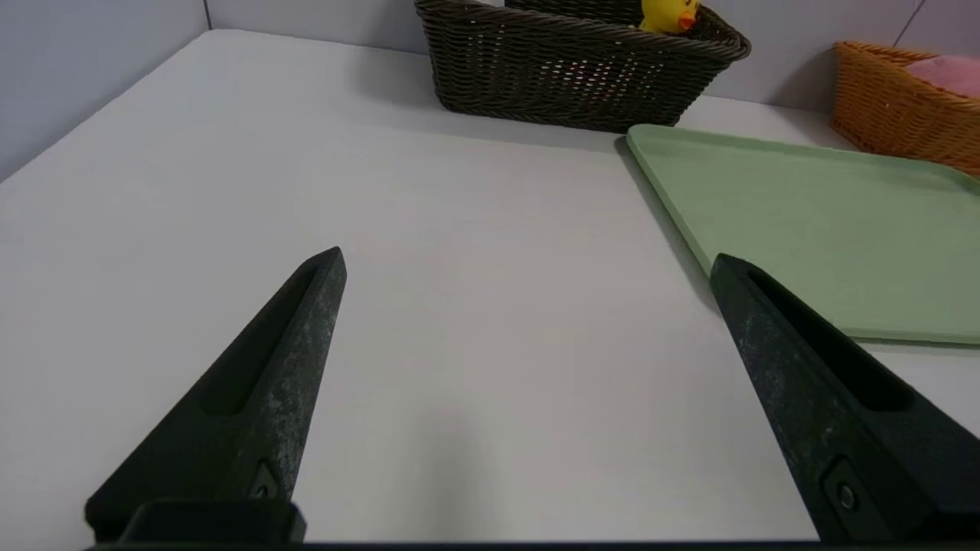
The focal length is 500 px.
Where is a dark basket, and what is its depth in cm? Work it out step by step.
Position in the image: (574, 73)
Edge pixels: (431, 66), (728, 66)
Apparent span = 728 - 431 = 297 px
Real span: about 25.6 cm
Depth = focal length * real span / apparent span = 500 * 25.6 / 297 = 43.1 cm
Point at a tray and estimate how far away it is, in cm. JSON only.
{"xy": [804, 222], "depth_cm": 39.1}
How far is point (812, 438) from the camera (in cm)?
8.4
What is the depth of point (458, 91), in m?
0.442
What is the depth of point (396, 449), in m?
0.196
